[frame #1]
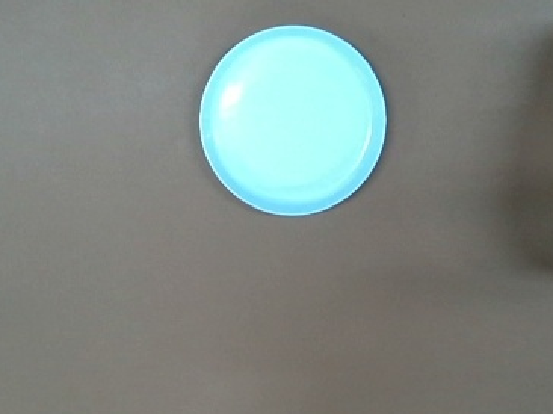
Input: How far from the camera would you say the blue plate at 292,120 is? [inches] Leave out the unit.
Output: 23.6
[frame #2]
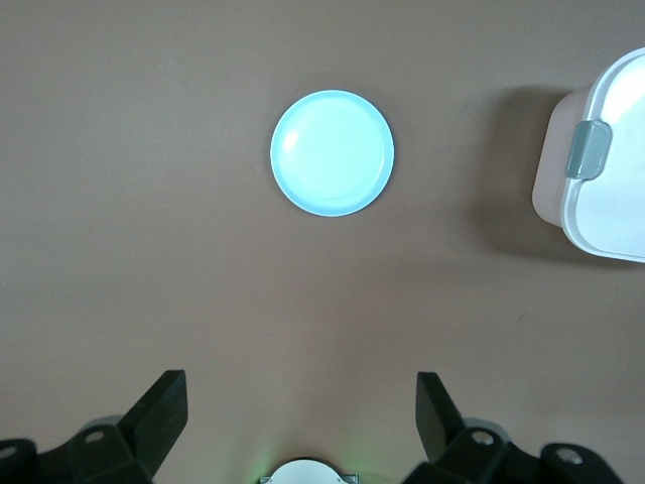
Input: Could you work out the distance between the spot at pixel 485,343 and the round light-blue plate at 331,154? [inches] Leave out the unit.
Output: 16.1
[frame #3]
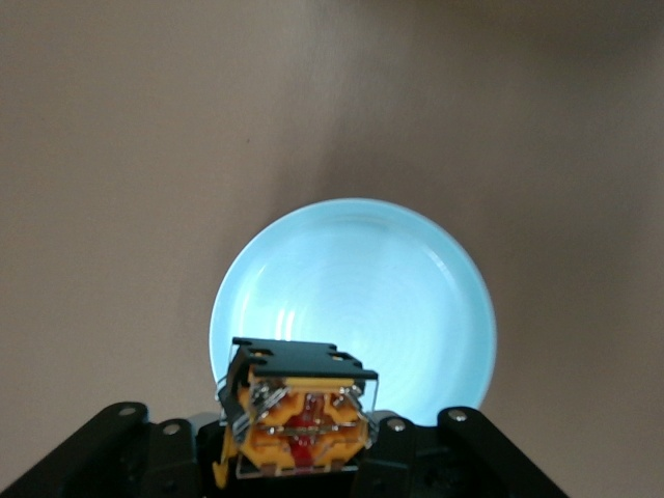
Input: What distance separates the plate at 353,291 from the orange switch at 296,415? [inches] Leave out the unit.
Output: 6.9
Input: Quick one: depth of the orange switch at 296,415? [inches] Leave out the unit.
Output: 3.9
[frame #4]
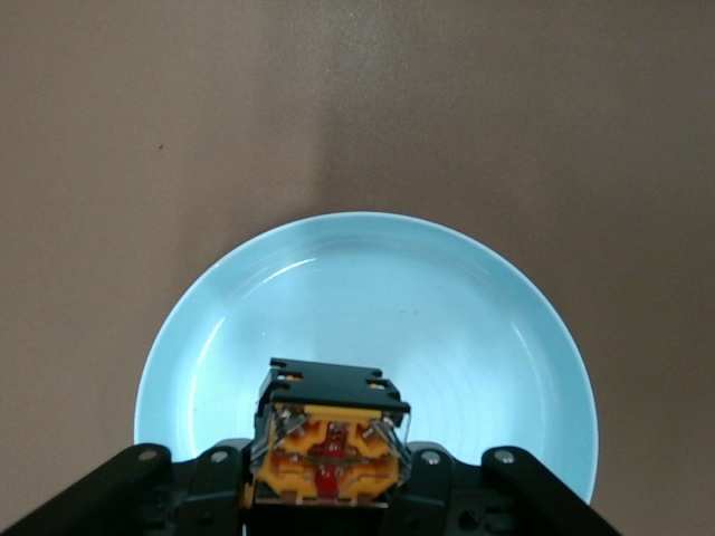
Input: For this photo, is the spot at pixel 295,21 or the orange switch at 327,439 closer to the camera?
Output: orange switch at 327,439
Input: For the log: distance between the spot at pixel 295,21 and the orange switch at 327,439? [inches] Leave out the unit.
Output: 6.7
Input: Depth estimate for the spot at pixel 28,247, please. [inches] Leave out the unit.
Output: 7.6
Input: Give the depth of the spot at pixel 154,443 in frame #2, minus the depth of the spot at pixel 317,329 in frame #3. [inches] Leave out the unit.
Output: -5.9
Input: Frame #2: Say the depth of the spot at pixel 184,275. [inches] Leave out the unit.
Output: 25.7
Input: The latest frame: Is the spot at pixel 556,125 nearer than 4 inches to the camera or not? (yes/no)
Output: No
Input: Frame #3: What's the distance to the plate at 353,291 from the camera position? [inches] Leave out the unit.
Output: 10.8
